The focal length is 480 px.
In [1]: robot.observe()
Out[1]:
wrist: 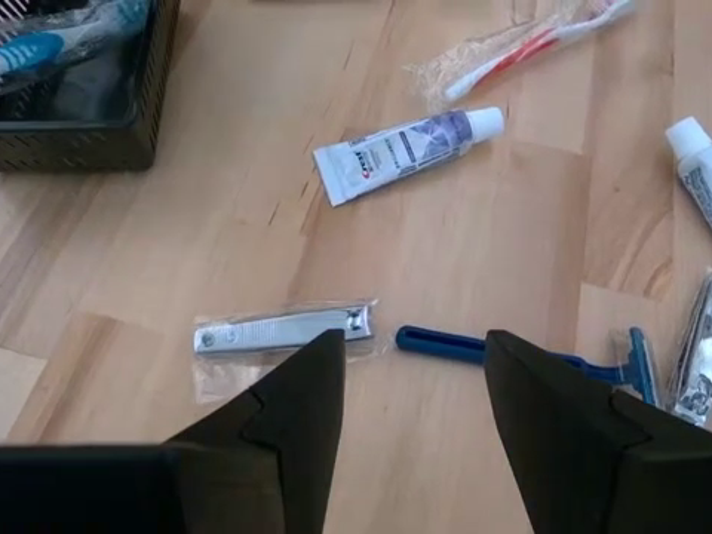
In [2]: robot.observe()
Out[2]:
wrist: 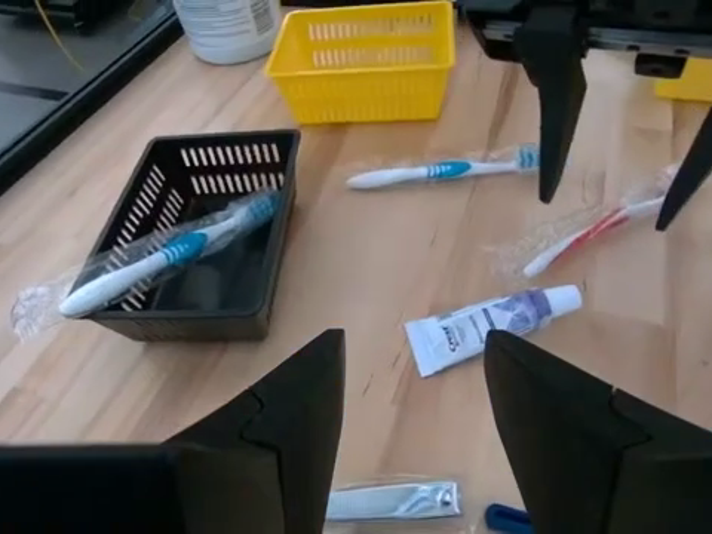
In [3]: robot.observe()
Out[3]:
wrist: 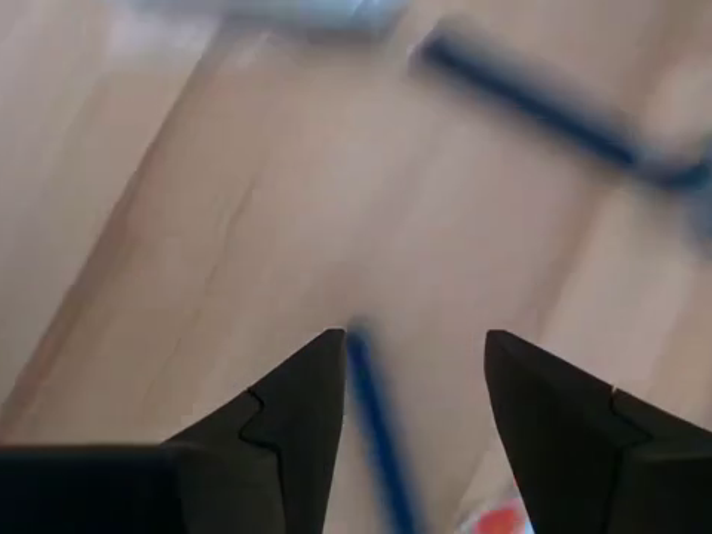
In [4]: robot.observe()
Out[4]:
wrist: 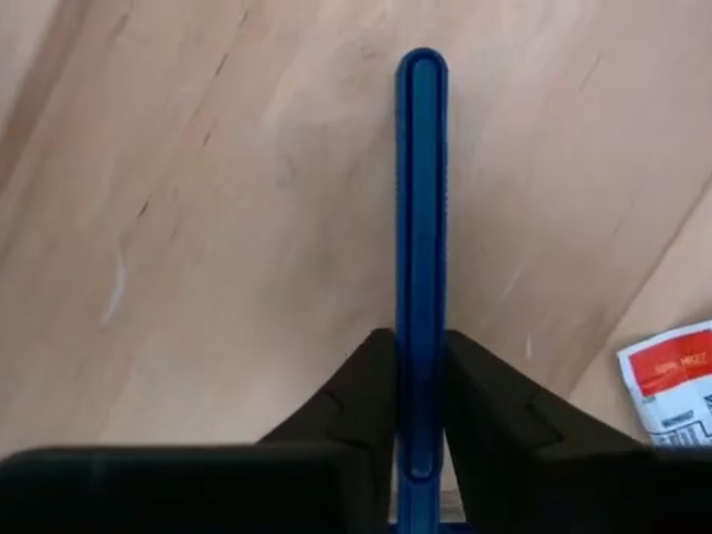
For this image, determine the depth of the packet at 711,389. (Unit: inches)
4.1
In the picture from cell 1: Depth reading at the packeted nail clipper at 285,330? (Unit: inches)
8.4
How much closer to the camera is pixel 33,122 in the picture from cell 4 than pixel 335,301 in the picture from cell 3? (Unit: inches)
1.9
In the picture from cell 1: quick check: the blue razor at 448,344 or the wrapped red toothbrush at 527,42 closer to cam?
blue razor
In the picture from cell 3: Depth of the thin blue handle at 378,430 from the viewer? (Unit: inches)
6.0
